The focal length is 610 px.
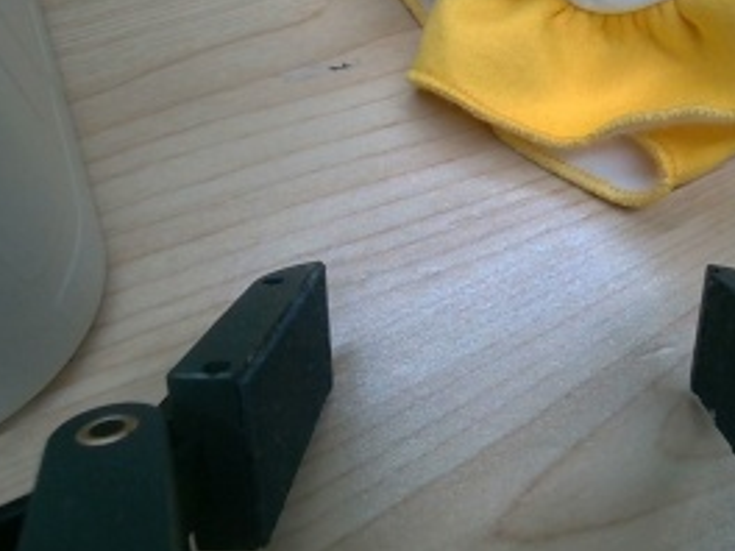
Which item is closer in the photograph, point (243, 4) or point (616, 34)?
point (616, 34)

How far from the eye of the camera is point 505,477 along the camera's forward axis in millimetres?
97

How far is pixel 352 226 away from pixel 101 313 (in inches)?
1.92

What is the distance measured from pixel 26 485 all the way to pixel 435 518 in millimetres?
66

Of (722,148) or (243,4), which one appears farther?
(243,4)

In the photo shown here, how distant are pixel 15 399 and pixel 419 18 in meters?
0.12

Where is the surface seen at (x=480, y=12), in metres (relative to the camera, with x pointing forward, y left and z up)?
(0.126, -0.024, 0.056)

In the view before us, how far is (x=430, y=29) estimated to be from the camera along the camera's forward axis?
0.13 metres

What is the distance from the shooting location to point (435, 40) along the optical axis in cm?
12.8

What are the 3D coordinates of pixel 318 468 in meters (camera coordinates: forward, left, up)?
(0.102, 0.008, -0.032)

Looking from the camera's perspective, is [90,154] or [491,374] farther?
[90,154]

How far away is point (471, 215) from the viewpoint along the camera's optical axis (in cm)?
12.2

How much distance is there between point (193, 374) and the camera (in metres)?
0.07

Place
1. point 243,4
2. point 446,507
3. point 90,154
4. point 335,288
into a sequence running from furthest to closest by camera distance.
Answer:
1. point 243,4
2. point 90,154
3. point 335,288
4. point 446,507

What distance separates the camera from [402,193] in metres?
0.13

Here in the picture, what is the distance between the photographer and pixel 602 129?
114mm

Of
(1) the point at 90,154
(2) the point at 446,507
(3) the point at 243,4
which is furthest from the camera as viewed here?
(3) the point at 243,4

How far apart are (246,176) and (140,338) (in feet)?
0.13

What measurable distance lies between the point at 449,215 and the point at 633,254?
38mm

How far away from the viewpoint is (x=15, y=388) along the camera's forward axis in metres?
0.10

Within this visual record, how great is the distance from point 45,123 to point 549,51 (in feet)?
0.32

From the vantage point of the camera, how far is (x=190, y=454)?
68 millimetres

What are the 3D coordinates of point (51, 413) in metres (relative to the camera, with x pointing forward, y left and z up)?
(0.111, 0.053, -0.023)
